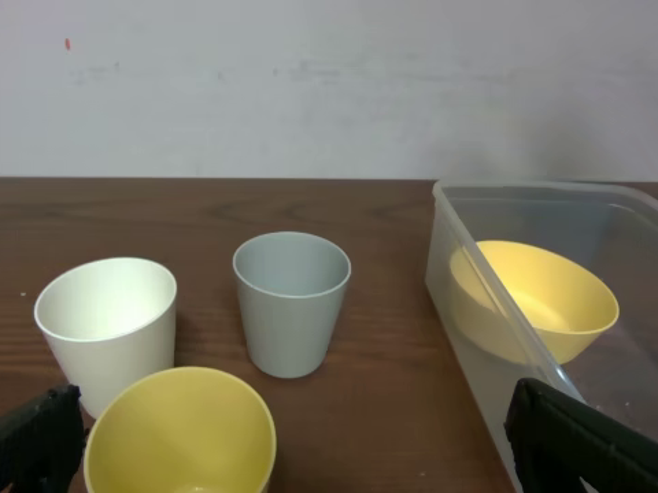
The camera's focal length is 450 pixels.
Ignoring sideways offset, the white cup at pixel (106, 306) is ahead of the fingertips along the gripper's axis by 0.17m.
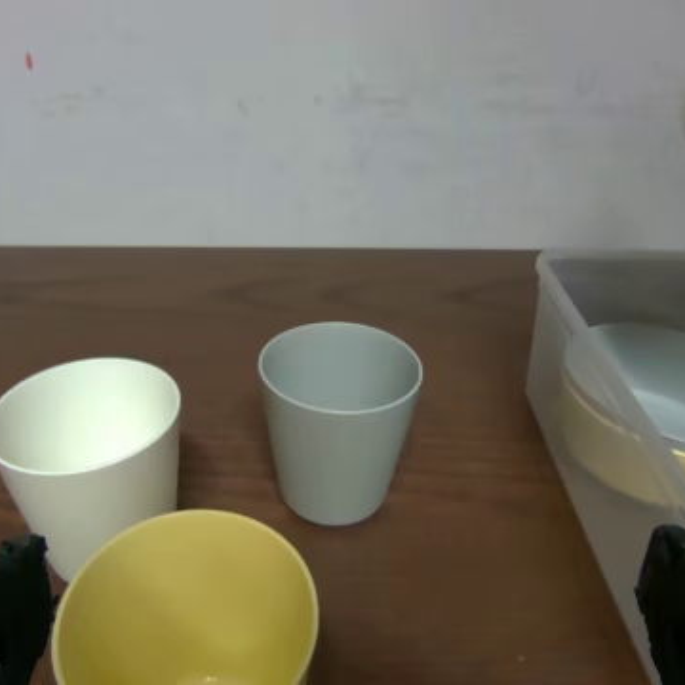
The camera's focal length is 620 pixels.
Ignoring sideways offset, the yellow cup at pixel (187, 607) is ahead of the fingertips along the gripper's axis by 0.09m.
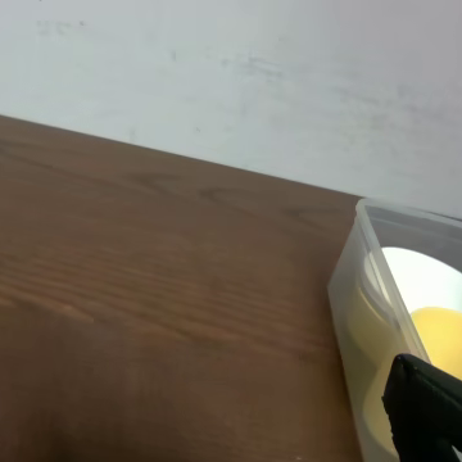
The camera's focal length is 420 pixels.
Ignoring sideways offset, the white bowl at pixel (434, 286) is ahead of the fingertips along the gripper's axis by 0.24m.
